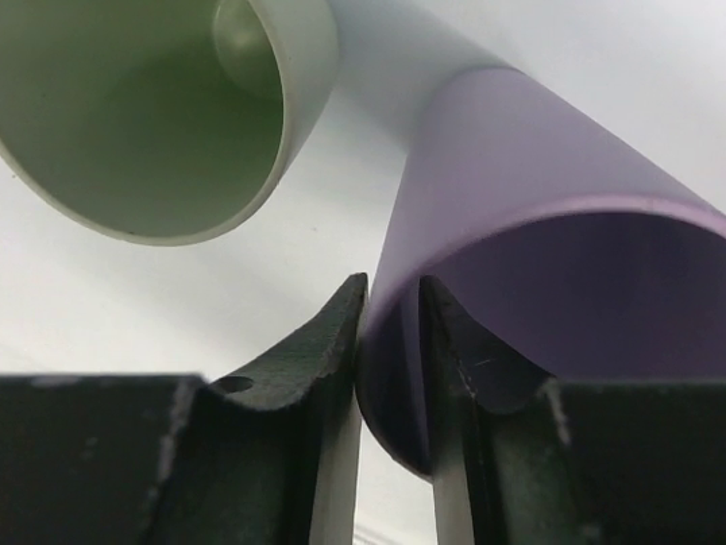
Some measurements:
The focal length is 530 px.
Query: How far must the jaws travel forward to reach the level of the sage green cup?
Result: 67 millimeters
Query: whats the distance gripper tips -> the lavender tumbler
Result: 77 millimeters
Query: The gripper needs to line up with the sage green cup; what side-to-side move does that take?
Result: 78 millimeters to the left
